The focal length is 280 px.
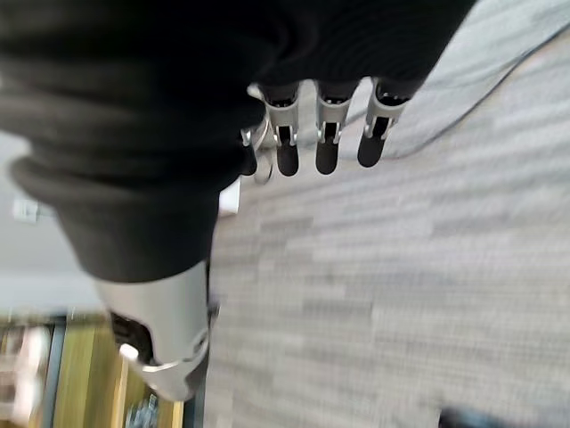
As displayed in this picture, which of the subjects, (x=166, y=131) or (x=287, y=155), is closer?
(x=166, y=131)

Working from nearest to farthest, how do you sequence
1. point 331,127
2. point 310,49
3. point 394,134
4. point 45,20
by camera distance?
point 45,20, point 310,49, point 331,127, point 394,134

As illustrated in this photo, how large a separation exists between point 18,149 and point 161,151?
1.687 m

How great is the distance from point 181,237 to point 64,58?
0.036 meters

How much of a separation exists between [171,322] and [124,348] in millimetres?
17

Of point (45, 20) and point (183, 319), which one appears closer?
point (45, 20)

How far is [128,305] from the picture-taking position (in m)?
0.068

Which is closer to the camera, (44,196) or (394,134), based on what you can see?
(44,196)

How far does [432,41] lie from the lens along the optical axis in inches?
2.50

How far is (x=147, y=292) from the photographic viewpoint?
0.067 metres

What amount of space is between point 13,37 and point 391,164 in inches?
26.89

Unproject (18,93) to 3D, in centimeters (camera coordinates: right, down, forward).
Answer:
(-3.8, -2.0, 4.2)

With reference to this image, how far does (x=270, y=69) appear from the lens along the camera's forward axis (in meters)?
0.061

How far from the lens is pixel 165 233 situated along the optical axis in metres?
0.060

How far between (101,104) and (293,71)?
1.72 inches

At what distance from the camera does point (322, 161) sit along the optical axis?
0.187 metres

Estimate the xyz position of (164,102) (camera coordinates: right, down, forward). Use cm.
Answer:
(-1.7, -2.0, 4.5)

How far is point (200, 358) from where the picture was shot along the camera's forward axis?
0.088 m

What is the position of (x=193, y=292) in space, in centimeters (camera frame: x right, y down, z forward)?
(-2.0, 1.7, 7.3)

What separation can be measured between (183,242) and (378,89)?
100 mm

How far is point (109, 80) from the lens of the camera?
0.041 meters

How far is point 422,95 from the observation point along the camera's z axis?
0.622m

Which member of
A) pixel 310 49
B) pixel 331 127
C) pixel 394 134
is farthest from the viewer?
pixel 394 134
